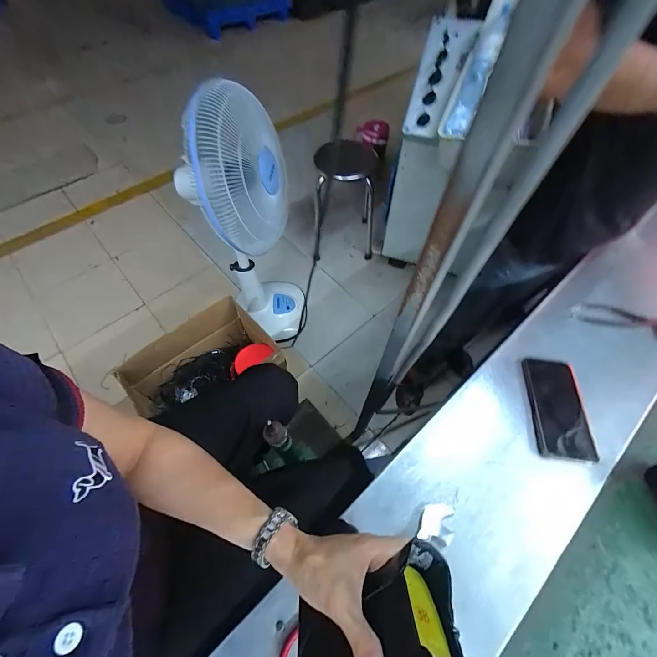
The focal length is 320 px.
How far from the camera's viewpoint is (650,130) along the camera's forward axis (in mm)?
534

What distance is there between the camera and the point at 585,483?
459 mm

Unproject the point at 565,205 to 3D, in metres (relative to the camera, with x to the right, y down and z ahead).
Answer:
(0.482, -0.251, 0.642)

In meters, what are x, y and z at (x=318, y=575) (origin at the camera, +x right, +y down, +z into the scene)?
(-0.008, 0.210, 0.268)

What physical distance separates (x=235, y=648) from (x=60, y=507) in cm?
32.3

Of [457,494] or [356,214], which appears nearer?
[457,494]

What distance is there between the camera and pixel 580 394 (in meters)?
0.518

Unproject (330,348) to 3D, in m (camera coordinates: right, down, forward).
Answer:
(0.010, 0.098, 1.567)

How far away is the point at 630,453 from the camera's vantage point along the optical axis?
505mm

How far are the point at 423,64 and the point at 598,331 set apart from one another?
0.991 m

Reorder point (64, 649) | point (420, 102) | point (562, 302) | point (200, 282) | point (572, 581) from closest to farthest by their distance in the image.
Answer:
point (64, 649)
point (572, 581)
point (562, 302)
point (420, 102)
point (200, 282)

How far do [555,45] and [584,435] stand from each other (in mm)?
518

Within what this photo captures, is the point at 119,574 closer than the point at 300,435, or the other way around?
the point at 119,574

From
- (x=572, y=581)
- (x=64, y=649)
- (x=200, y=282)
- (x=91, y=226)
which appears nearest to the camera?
(x=64, y=649)

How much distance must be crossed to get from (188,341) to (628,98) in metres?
1.267

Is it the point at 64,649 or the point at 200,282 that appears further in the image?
the point at 200,282

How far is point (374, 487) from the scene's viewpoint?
47.1 centimetres

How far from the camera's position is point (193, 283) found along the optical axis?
5.394ft

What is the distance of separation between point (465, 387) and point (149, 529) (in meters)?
0.503

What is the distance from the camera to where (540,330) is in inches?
23.48

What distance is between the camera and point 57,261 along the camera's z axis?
1635mm

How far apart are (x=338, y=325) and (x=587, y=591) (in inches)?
48.79

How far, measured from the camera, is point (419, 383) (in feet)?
4.394
